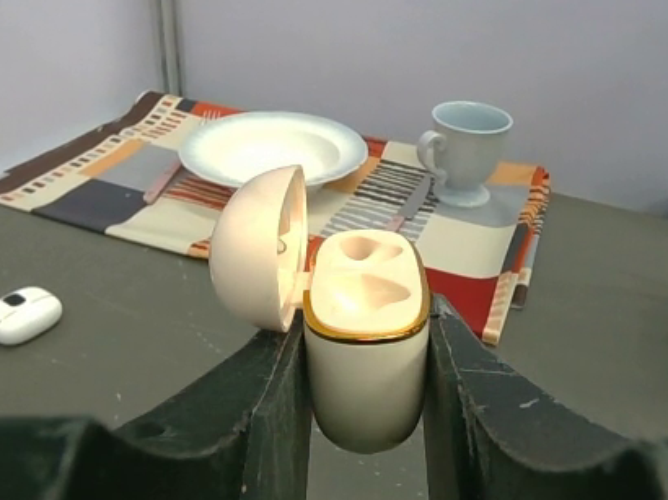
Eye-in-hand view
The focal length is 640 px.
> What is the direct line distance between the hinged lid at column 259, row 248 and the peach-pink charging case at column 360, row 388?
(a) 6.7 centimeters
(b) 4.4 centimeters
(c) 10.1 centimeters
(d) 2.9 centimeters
d
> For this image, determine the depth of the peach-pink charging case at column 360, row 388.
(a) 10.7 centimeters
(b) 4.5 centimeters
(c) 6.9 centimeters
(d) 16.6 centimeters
a
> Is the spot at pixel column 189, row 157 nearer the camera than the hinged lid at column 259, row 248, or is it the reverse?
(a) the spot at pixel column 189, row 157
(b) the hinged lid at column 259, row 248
b
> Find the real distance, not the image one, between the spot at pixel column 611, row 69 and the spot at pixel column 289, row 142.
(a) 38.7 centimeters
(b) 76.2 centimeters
a
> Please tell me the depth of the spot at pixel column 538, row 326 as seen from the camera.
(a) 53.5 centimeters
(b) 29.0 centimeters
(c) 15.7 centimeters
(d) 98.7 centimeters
a
